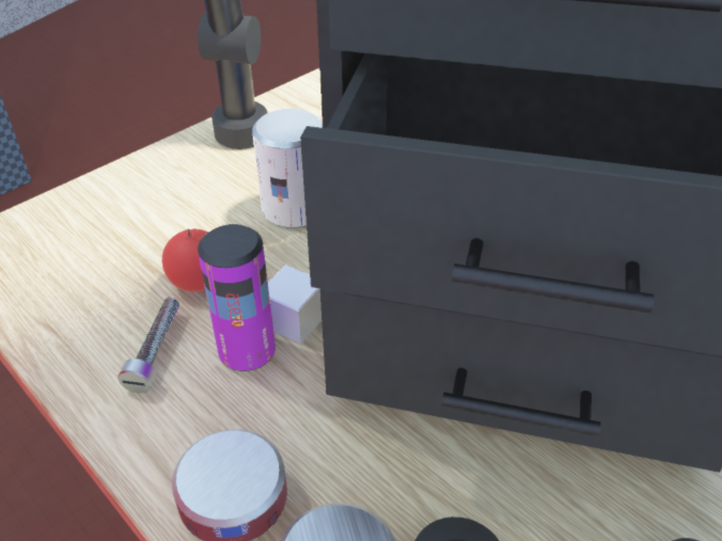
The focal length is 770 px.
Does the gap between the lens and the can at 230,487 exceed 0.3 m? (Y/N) Y
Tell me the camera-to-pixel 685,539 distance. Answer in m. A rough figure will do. 0.54 m
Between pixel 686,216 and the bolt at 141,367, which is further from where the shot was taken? the bolt at 141,367
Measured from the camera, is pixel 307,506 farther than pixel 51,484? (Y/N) N
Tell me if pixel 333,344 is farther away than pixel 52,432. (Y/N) N
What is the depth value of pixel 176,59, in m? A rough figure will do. 2.70 m
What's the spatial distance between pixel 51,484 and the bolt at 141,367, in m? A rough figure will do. 0.93 m
